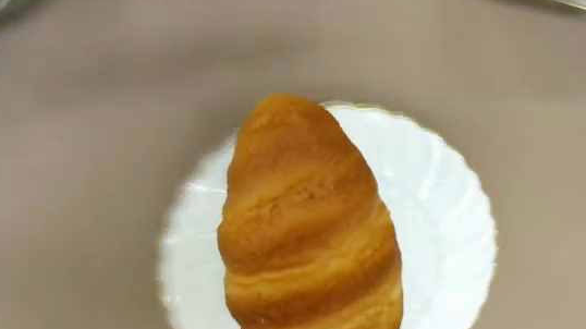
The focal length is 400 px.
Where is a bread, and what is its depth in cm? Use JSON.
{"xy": [307, 239], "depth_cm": 9.7}
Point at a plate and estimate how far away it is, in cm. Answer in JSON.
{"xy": [438, 204], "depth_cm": 23.7}
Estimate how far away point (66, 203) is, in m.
0.225
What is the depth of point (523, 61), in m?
0.216
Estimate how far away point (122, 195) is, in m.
0.227
